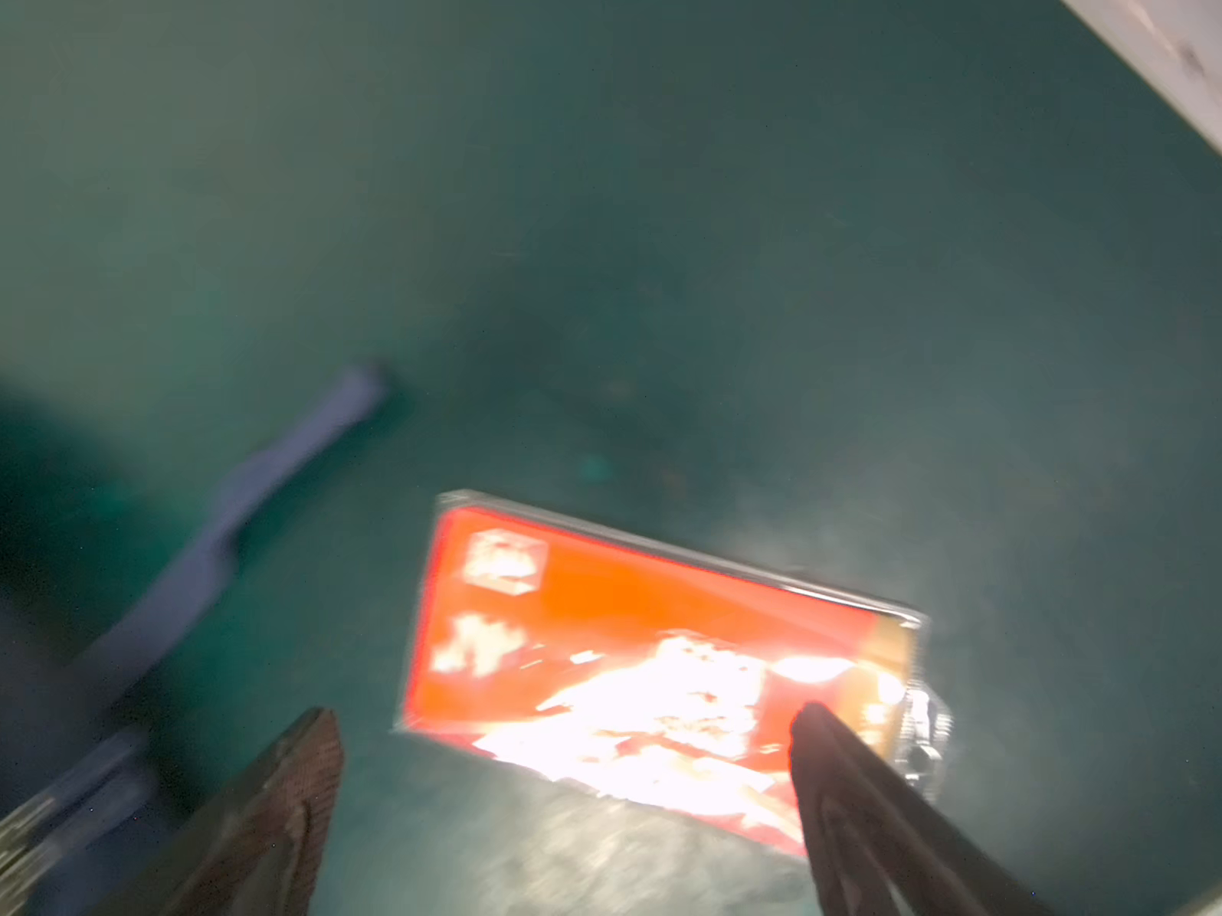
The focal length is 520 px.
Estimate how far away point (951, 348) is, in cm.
17.2
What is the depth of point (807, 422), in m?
0.179
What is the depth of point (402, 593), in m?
0.203
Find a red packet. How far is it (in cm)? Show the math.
Location: (618, 662)
Endpoints: (418, 615), (940, 754)
Size in pixels = √((940 - 418)² + (754 - 615)²) = 540 px
Actual size ≈ 18.6 cm
Distance = focal length · actual size / size in pixels = 520 · 18.6 / 540 = 17.9 cm
